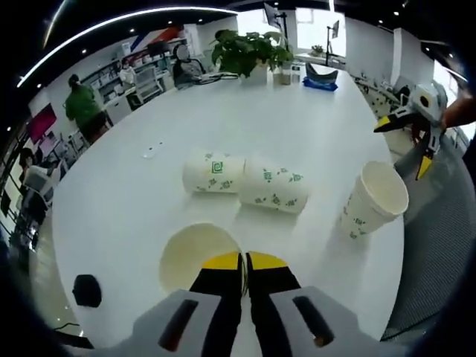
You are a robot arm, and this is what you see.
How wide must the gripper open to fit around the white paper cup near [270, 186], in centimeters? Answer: Something like 5 centimeters.
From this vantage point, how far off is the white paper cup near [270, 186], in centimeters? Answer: I'd say 19 centimeters.
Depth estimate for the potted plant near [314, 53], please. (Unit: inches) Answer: About 103 inches.
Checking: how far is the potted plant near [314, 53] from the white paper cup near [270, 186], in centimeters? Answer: Around 427 centimeters, point to point.
